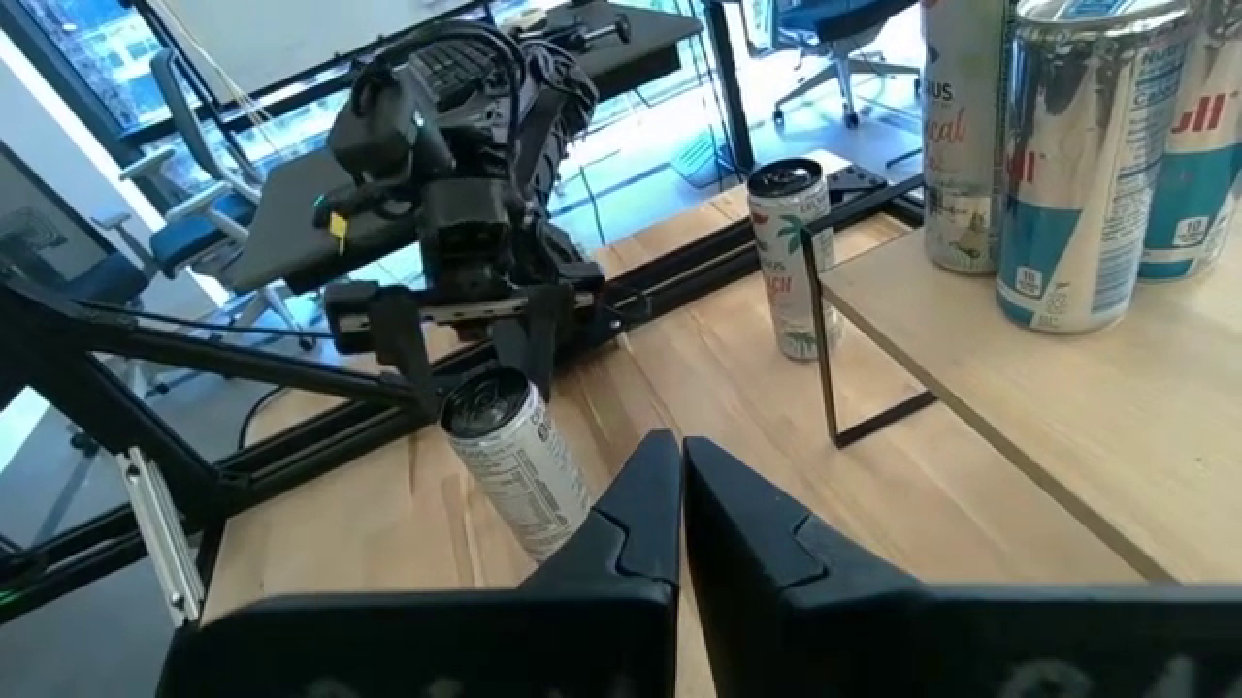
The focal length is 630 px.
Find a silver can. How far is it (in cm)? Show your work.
Location: (507, 443)
Edge pixels: (482, 486), (558, 433)
Size in the image = sqrt((558 - 482)**2 + (486 - 433)**2) = 93 px
True size ~ 5.5 cm
Distance = focal length * true size / size in the image = 630 * 5.5 / 93 = 37.3 cm
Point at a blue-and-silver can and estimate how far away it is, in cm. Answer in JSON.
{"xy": [1196, 204], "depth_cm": 26.1}
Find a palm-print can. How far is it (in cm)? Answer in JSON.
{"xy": [786, 185], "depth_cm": 44.6}
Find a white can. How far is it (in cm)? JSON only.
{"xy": [959, 220], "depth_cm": 31.0}
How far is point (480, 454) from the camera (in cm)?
35.6
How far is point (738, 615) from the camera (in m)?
0.071
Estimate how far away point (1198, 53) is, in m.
0.232
